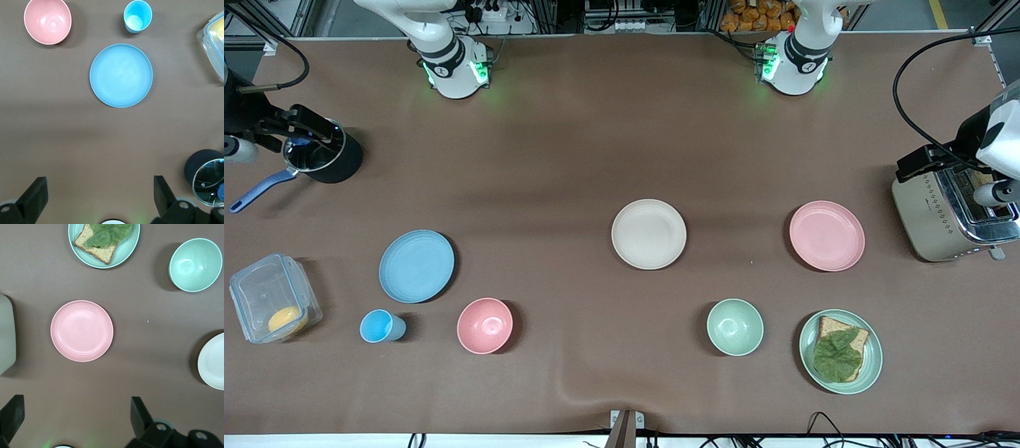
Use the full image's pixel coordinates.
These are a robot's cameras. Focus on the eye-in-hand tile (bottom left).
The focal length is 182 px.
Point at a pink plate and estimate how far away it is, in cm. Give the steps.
Location: (82, 331)
Edge pixels: (50, 331), (113, 331)
Apparent size = 113 - 50 = 63 px
Actual size ~ 20.2 cm
Distance = focal length * actual size / apparent size = 182 * 20.2 / 63 = 58.4 cm
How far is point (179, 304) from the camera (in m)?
0.549
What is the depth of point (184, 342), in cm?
57.4
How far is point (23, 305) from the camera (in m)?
0.582
